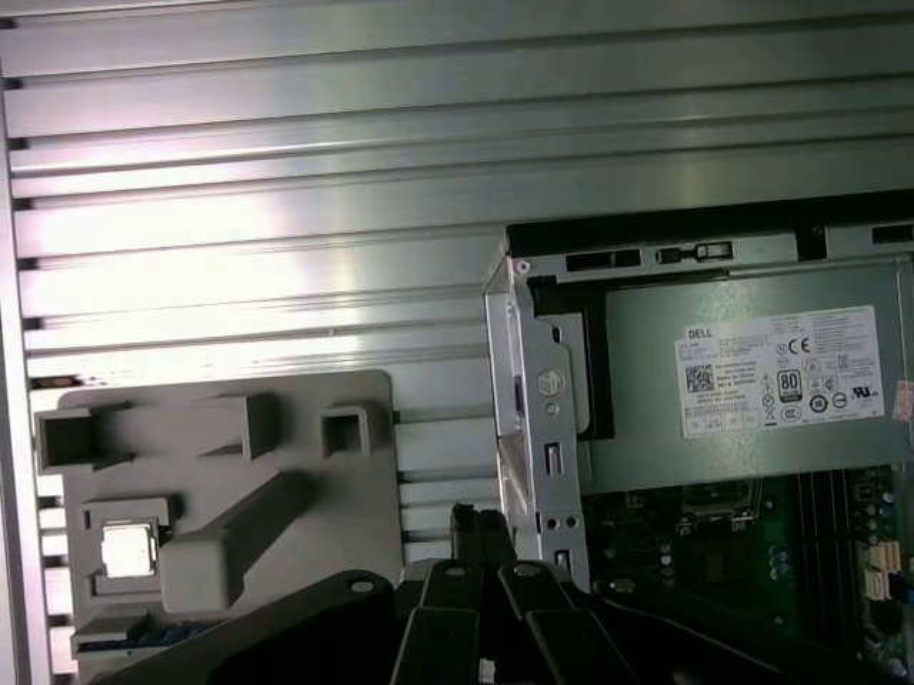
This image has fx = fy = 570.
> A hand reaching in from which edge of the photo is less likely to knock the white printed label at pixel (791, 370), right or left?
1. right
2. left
2. left
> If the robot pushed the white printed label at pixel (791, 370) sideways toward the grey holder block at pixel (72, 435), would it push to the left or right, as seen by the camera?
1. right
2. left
2. left
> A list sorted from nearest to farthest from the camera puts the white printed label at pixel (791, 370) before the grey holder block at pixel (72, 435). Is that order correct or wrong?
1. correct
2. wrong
1. correct
